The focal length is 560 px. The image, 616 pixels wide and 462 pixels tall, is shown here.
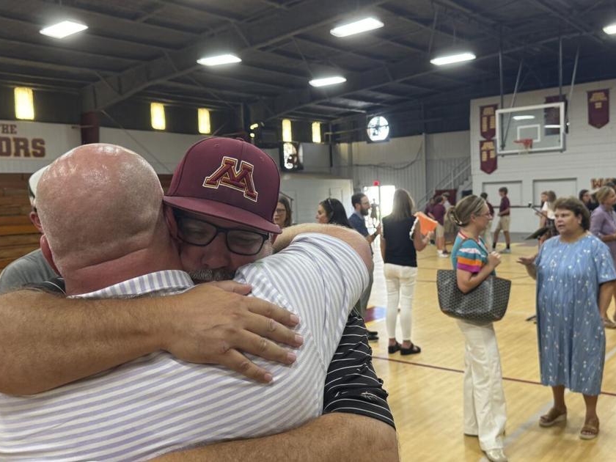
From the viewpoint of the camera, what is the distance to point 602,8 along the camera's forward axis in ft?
42.4

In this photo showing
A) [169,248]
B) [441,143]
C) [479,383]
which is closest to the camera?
[169,248]

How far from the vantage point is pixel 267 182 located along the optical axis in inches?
43.9

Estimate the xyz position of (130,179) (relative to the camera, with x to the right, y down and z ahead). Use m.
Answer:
(-0.29, -0.08, 0.92)

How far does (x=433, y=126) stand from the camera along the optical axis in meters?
22.5

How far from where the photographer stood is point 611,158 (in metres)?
16.6

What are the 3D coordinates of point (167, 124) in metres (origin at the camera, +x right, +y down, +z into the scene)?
(-4.83, -3.68, 19.47)

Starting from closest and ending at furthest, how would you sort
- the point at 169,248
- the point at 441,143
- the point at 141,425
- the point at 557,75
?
the point at 141,425, the point at 169,248, the point at 557,75, the point at 441,143

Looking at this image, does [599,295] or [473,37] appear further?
[473,37]

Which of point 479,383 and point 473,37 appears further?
point 473,37

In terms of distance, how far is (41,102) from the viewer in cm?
1631

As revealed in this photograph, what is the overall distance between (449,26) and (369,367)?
46.6 feet

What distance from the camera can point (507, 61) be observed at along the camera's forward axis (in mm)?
17234

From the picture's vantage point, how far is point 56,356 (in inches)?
32.9

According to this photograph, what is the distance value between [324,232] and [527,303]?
8007 mm

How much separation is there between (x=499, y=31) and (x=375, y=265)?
21.9 feet

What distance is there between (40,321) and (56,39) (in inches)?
529

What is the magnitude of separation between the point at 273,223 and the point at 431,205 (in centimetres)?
1714

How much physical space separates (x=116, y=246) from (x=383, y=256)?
5.17m

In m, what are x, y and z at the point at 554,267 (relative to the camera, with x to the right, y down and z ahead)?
(1.71, 0.25, 3.81)

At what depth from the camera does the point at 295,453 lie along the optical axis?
89 centimetres

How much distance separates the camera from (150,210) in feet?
3.08

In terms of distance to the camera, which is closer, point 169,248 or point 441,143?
point 169,248
